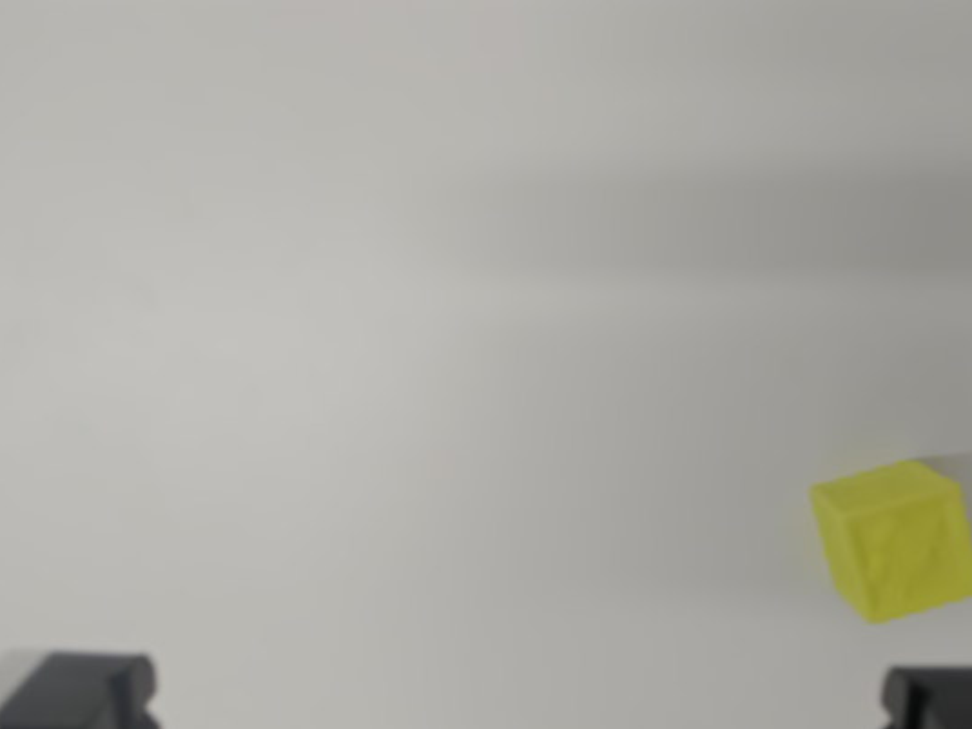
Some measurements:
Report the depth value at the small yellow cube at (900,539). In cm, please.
42.2cm

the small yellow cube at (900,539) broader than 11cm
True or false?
False

